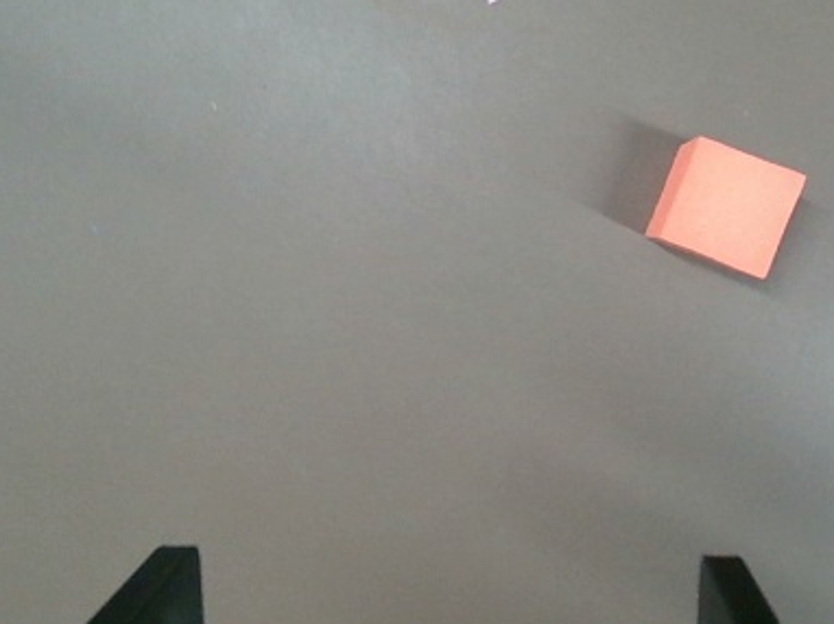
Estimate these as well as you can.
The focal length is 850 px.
* **the orange cube L-R distance from jaws:** 129mm right
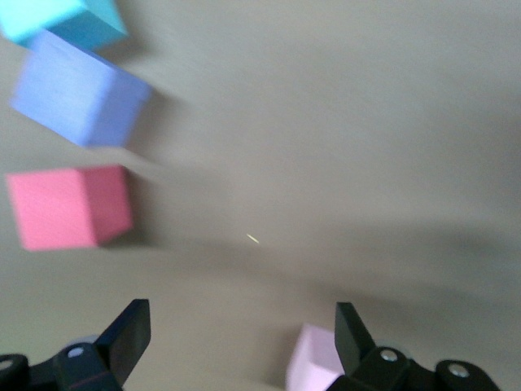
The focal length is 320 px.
* **the purple block at 75,93 L-R distance from jaws:** 123mm left
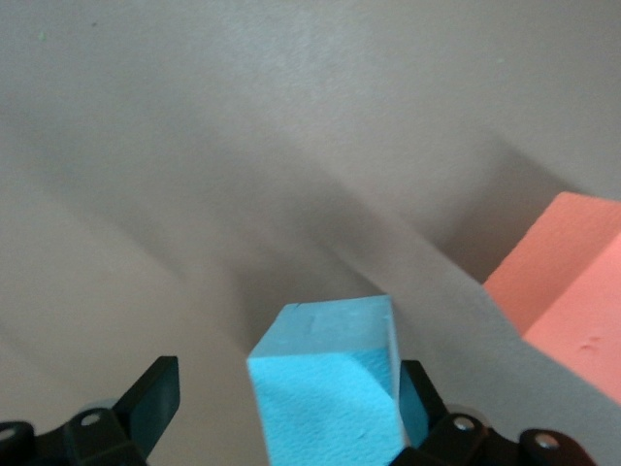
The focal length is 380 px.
* **the light blue block at 324,364 L-R distance from jaws:** 15mm right
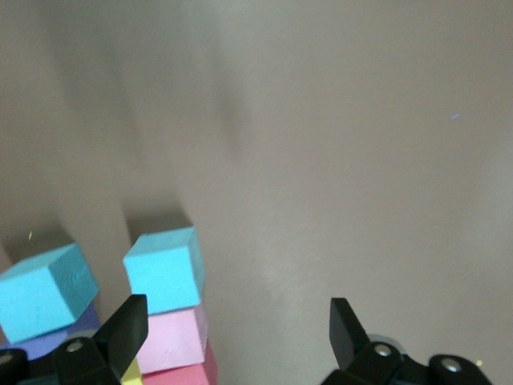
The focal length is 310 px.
* **the light blue block at 163,262 L-R distance from jaws:** 74mm left
